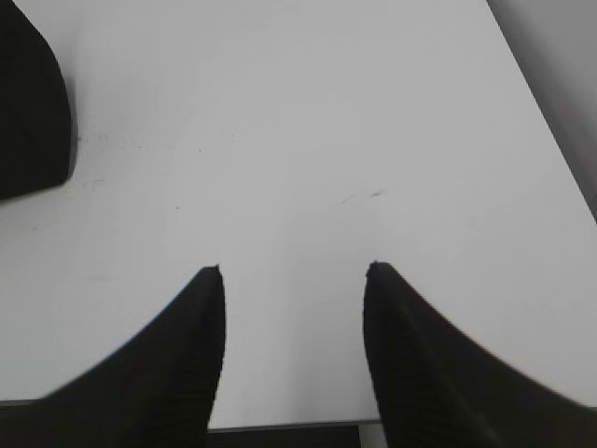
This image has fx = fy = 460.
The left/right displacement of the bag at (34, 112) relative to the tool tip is 8 inches to the left.
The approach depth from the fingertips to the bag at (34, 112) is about 11 inches.
